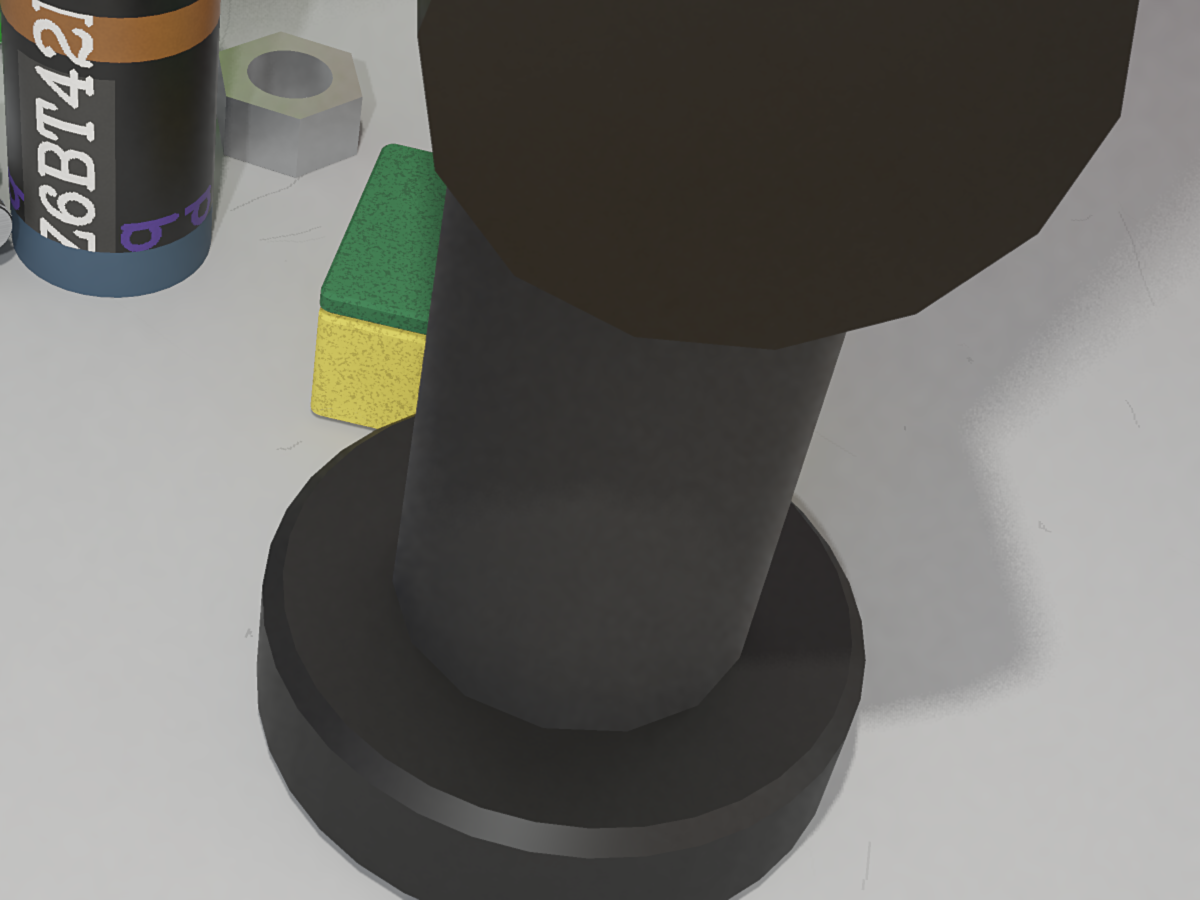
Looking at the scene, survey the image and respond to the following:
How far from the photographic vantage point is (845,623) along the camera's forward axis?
42.5 cm

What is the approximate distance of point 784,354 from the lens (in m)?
0.334

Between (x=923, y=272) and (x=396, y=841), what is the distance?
0.163m

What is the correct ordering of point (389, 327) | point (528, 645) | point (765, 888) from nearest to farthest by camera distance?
point (528, 645) < point (765, 888) < point (389, 327)

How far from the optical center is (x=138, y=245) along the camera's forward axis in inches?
19.90

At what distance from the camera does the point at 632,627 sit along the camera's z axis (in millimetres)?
372

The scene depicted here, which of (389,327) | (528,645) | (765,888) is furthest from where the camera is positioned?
(389,327)

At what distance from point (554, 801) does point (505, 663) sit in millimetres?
28

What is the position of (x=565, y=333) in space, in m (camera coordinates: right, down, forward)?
(-0.006, -0.019, 0.327)

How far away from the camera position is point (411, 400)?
485 mm

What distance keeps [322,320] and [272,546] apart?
75 mm

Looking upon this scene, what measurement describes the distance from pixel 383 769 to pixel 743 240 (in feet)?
0.471

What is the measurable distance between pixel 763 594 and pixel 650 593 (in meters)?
0.067

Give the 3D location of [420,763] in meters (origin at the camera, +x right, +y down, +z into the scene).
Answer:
(-0.035, 0.060, 0.380)

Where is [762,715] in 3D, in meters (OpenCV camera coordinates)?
(0.033, 0.054, 0.403)

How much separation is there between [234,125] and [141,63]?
0.297 ft

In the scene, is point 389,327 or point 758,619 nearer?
point 758,619

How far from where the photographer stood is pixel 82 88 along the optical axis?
0.470 meters

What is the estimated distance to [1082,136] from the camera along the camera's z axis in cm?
28.0

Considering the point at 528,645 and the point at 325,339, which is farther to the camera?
the point at 325,339

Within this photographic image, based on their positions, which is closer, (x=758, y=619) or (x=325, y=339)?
(x=758, y=619)

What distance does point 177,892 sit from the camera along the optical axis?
0.391 meters

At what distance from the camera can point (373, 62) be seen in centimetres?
61.4
